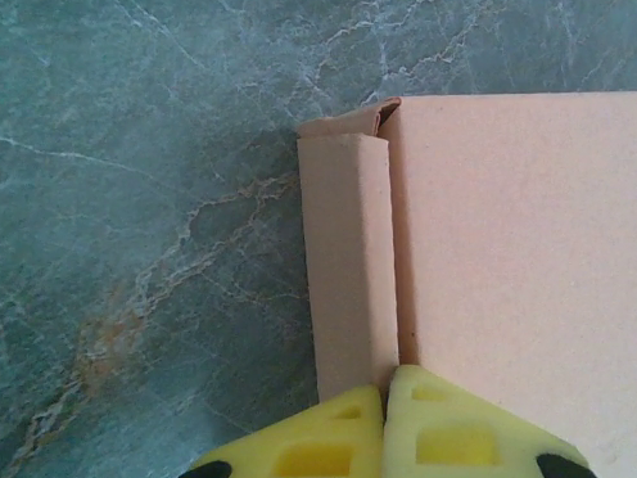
**Estimate how far from the lens the pink paper box at pixel <577, 274> is. No need to be exact.**
127 millimeters

**left or right to line up w/ the pink paper box at pixel <577, 274>?**
right

